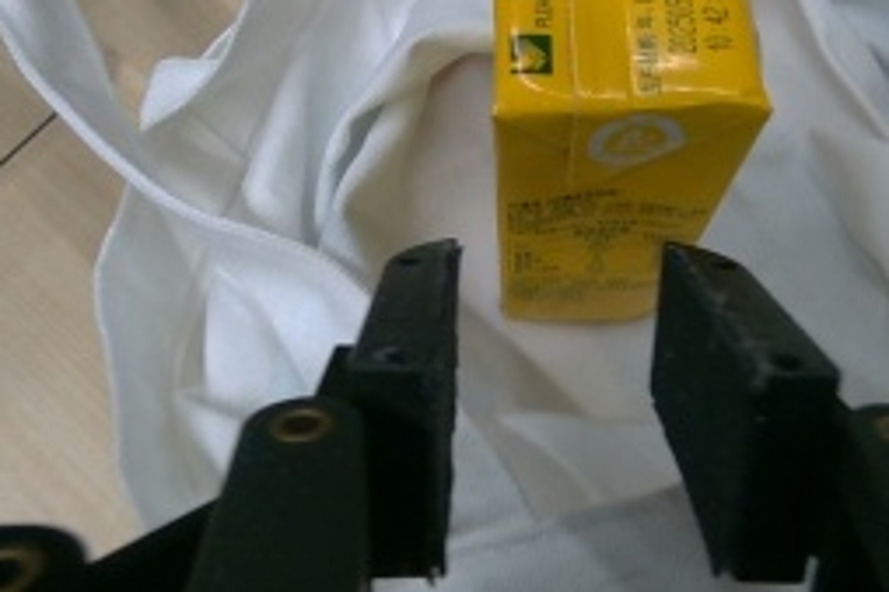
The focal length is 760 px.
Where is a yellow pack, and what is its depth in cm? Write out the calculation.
Position in the image: (628, 110)
Opposite edges: (494, 72), (756, 68)
Size in the image = √((756 - 494)² + (72 - 68)²) = 262 px
Physical size ≈ 3.7 cm
Depth = focal length · physical size / size in the image = 760 · 3.7 / 262 = 10.7 cm
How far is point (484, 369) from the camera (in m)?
0.20
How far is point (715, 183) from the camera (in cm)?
12.7
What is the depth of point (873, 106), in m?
0.21
